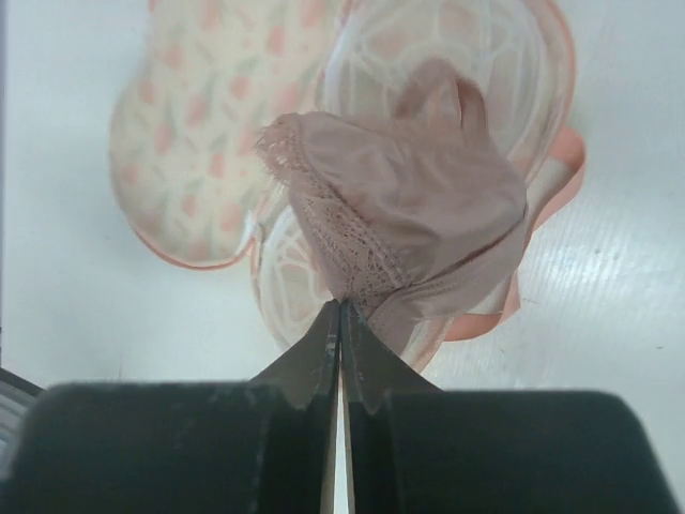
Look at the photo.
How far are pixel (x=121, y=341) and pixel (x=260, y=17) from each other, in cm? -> 36
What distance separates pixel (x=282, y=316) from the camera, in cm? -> 37
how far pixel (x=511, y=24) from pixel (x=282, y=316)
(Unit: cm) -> 28
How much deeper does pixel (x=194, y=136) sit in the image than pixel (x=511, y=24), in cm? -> 11
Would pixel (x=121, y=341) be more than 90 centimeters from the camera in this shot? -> No.
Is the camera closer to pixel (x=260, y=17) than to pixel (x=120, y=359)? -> Yes.
